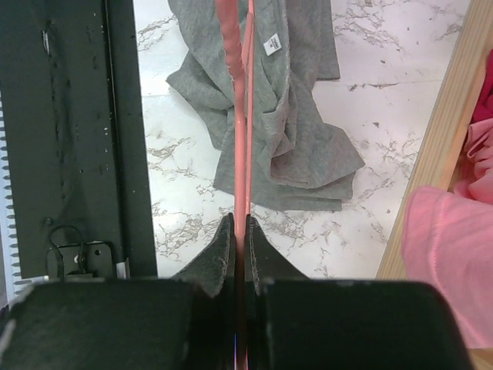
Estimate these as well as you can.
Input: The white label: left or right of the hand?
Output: right
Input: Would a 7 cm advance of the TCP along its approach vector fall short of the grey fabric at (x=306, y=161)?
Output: yes
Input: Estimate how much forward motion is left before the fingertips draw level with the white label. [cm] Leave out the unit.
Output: 21
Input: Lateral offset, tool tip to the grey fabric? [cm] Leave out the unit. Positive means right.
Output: +7
